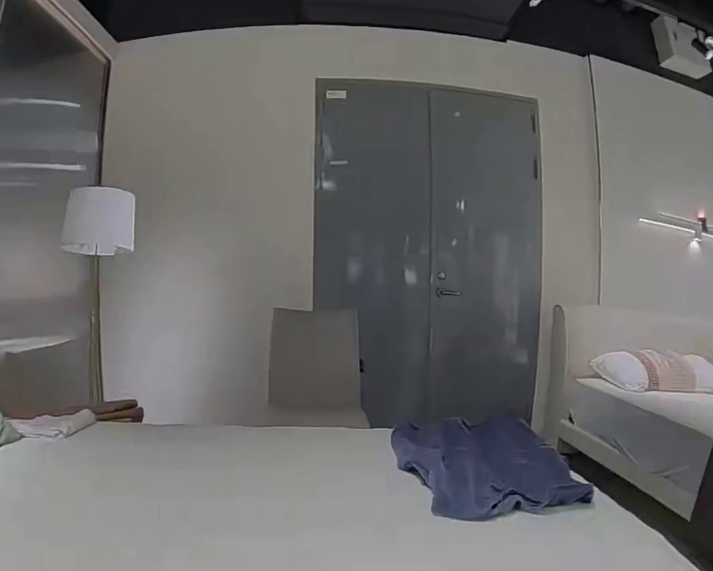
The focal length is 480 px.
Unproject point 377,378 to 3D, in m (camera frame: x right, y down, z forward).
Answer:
(0.131, 0.561, 2.883)

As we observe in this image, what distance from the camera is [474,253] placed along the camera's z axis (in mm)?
2973

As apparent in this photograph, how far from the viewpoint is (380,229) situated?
9.629 feet

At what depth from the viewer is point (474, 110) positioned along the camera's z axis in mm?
3025

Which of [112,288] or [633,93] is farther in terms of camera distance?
[633,93]

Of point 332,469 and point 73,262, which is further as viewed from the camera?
point 73,262

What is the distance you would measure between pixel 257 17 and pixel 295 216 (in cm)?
146.0

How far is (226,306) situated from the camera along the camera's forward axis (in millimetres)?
2812

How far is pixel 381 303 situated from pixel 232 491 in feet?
7.14

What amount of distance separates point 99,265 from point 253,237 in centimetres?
99.3

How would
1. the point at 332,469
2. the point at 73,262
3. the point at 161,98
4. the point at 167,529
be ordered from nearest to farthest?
the point at 167,529
the point at 332,469
the point at 73,262
the point at 161,98

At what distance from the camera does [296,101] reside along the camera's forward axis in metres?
2.95

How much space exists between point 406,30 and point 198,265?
2058 mm

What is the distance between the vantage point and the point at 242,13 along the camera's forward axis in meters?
2.97

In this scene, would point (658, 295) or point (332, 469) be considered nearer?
point (332, 469)

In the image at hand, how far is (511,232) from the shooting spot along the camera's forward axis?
3.00 metres

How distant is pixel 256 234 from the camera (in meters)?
2.87

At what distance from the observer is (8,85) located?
182.6 cm

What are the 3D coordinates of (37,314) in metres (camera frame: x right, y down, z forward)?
(-1.596, 0.059, 2.089)

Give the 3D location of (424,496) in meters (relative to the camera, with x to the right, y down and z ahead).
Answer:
(0.127, 0.370, 0.794)

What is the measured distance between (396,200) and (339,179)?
361mm

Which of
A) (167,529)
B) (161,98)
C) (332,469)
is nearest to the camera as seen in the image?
(167,529)

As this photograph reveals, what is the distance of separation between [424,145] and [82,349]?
2405mm
